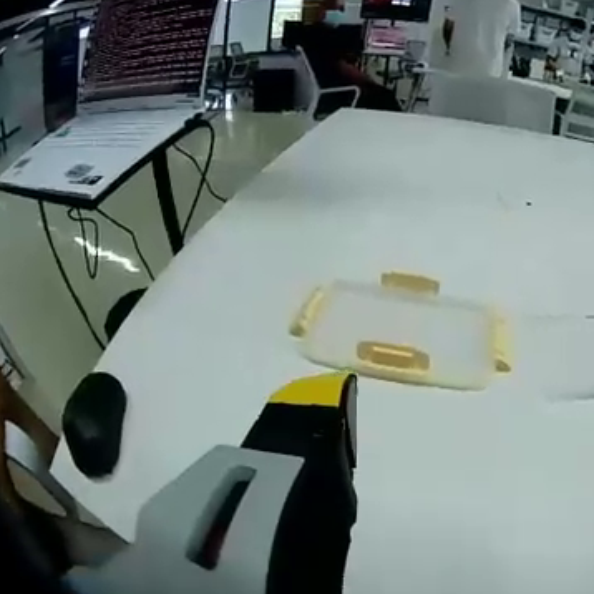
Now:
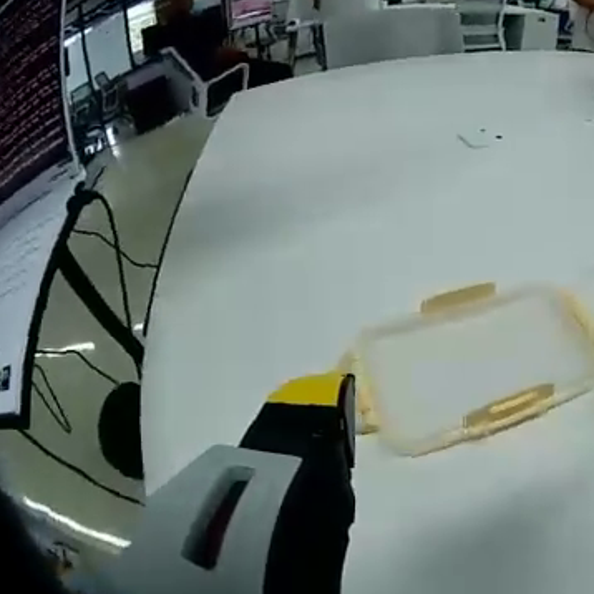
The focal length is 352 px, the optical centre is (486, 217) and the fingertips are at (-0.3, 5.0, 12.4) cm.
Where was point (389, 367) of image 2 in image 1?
[338, 309]
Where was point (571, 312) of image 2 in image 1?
[490, 332]
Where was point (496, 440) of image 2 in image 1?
[376, 382]
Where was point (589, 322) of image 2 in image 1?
[498, 344]
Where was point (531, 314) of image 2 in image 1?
[456, 320]
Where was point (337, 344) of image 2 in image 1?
[314, 280]
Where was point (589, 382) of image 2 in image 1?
[472, 384]
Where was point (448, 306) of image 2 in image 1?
[400, 287]
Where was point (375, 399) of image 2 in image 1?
[315, 318]
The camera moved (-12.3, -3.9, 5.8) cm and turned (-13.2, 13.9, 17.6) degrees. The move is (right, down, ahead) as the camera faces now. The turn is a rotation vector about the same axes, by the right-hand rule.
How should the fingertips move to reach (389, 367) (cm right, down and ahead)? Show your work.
Same point in image 1: (338, 309)
Lens distortion: significant, but it mostly cancels in the depth
With the camera's turn undone = (338, 309) rotated by (13.2, -13.9, -17.6) degrees = (263, 290)
Shift in x = 263 - 389 = -126 px
Pixels from centre = 263 - 486 = -223 px
Depth = (focal length × move right - pixels from centre × move ahead) / shift = (352 × (-12.3) - (-223) × 5.8) / (-126) = (-4329.6 - (-1293.4)) / (-126) = -3036.2 / (-126) = 24.1 cm
Right of the camera ≈ -7.3 cm
Down from the camera ≈ 11.3 cm
From the fingertips = (right, down, depth) - fingertips = (-7.3, 11.3, 24.1) - (-0.3, 5.0, 12.4) = (-7.0, 6.3, 11.7) cm
Is that point where the fingertips would close? no
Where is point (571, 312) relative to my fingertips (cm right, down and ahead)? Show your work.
Same point in image 1: (490, 332)
Lens distortion: small
With the camera's turn undone = (490, 332) rotated by (13.2, -13.9, -17.6) degrees = (428, 256)
Shift in x = 428 - 571 = -143 px
Pixels from centre = 428 - 486 = -58 px
Depth = (focal length × move right - pixels from centre × move ahead) / shift = (352 × (-12.3) - (-58) × 5.8) / (-143) = (-4329.6 - (-336.4)) / (-143) = -3993.2 / (-143) = 27.9 cm
Right of the camera ≈ 7.1 cm
Down from the camera ≈ 8.0 cm
From the fingertips = (right, down, depth) - fingertips = (7.1, 8.0, 27.9) - (-0.3, 5.0, 12.4) = (7.4, 3.0, 15.5) cm
Is that point where the fingertips would close? no
